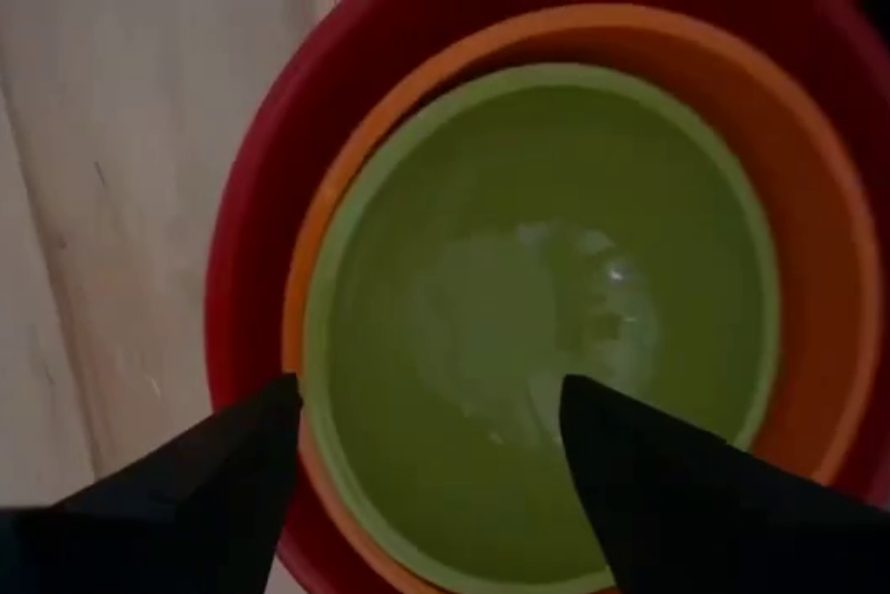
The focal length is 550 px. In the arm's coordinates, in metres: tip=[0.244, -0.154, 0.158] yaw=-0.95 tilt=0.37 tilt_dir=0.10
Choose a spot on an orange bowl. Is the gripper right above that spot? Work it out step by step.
Orange bowl: pixel (828, 286)
Where the gripper would land: (373, 351)
Offset right in the picture ~ 0.171 m
Offset up in the picture ~ 0.024 m
Picture right, in the arm's axes = (cos(yaw), sin(yaw)) = (cos(-0.95), sin(-0.95)) = (0.582, -0.813)
Picture up, in the arm's axes = (-sin(yaw), cos(yaw)) = (0.813, 0.582)
Move = offset right * picture right + offset up * picture up = 0.171 * (0.582, -0.813) + 0.024 * (0.813, 0.582) = (0.119, -0.125) m
Goal = tip + move = (0.244, -0.154) + (0.119, -0.125) = (0.363, -0.279) m
Distance to move = sqrt(0.119**2 + (-0.125)**2) = 0.173 m
Lined up (within 0.02 m)? 0.173 >= 0.02, so no
